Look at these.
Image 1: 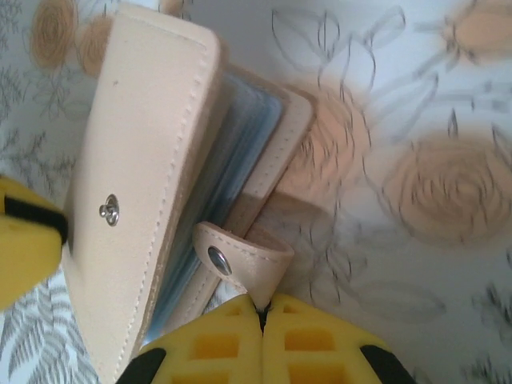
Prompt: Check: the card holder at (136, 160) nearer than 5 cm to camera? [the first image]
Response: no

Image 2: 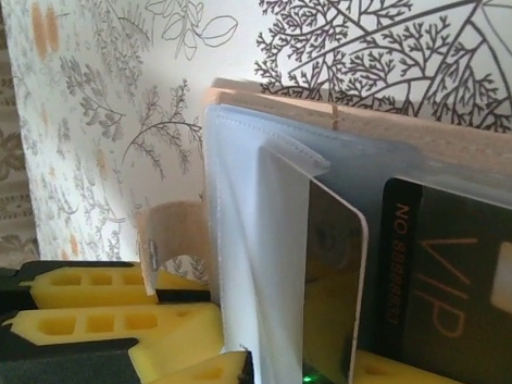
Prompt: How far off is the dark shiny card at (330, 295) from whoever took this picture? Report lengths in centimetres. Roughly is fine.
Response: 9 cm

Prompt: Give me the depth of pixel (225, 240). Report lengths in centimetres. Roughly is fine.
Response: 14 cm

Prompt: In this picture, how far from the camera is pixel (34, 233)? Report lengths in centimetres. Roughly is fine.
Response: 58 cm

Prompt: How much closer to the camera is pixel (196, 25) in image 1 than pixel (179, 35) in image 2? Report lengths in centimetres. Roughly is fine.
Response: 9 cm

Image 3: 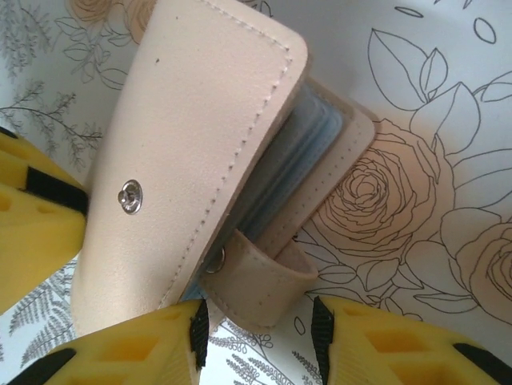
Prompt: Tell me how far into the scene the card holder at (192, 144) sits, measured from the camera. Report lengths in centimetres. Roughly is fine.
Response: 7 cm

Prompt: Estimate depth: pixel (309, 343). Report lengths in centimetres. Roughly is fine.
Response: 10 cm

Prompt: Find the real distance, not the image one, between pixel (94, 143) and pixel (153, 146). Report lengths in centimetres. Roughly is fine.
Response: 8 cm

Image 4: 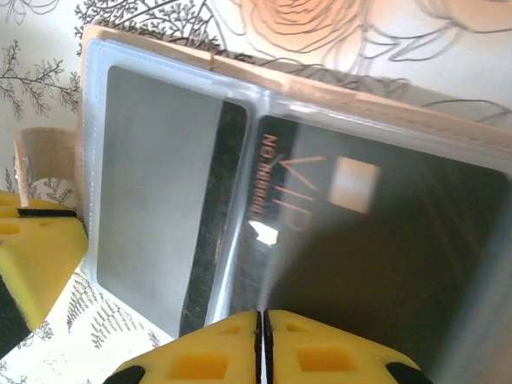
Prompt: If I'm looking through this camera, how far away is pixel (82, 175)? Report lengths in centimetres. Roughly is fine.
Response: 14 cm

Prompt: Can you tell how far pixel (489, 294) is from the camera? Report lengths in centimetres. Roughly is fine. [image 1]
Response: 7 cm

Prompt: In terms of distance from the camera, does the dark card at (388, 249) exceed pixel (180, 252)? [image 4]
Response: no

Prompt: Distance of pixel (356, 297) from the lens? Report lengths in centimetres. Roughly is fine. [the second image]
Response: 8 cm

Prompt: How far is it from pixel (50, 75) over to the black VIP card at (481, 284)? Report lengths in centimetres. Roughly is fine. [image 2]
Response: 33 cm

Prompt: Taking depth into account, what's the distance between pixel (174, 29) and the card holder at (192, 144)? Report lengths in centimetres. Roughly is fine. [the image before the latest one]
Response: 3 cm

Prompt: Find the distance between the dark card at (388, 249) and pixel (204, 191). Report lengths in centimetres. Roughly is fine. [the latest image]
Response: 5 cm

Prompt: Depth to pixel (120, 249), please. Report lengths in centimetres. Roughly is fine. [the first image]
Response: 9 cm

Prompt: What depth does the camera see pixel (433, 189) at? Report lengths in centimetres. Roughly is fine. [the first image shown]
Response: 8 cm

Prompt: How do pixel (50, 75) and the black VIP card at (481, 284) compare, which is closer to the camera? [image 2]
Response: the black VIP card at (481, 284)

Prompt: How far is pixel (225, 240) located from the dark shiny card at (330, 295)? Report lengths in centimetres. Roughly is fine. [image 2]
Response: 6 cm

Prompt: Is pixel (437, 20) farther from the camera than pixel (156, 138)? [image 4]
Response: no

